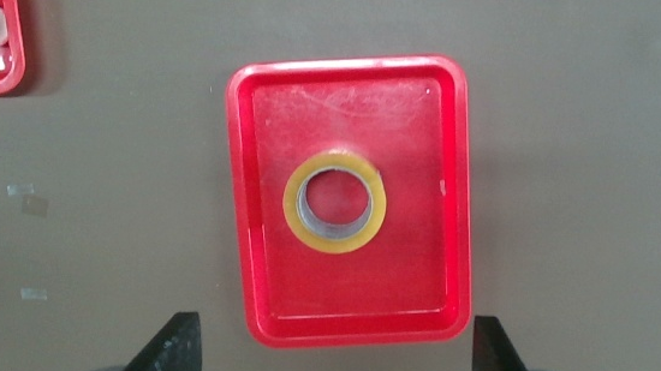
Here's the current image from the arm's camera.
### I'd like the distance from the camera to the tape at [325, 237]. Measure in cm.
51.9

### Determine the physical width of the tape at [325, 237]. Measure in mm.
112

